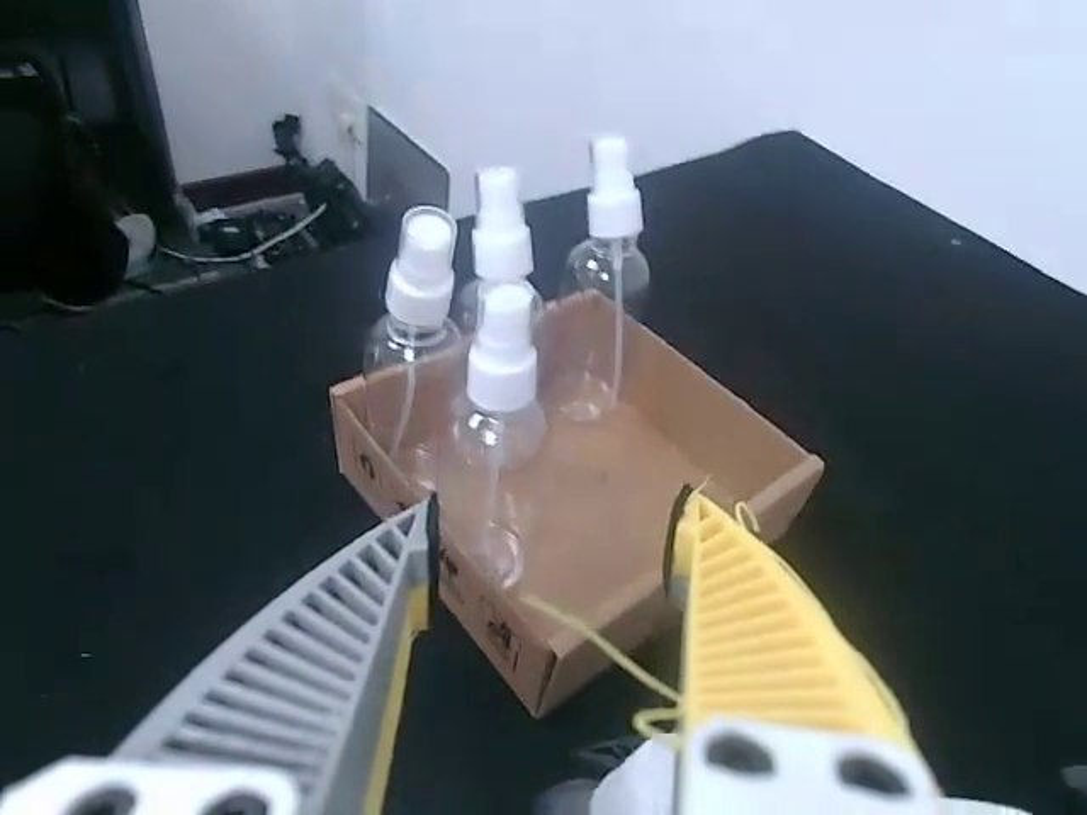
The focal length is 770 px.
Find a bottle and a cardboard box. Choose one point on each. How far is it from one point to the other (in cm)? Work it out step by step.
Bottle: pixel (605, 264), depth ≈ 34.5 cm
Cardboard box: pixel (617, 471), depth ≈ 37.7 cm
Gap across the image ≈ 9.6 cm
Depth gap = 37.7 - 34.5 = 3.2 cm
Straight-line distance = √(gap across the image² + depth gap²) = √(9.6² + 3.2²) = 10.1 cm
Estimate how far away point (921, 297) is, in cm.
53.5
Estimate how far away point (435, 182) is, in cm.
132.8
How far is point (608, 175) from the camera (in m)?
0.32
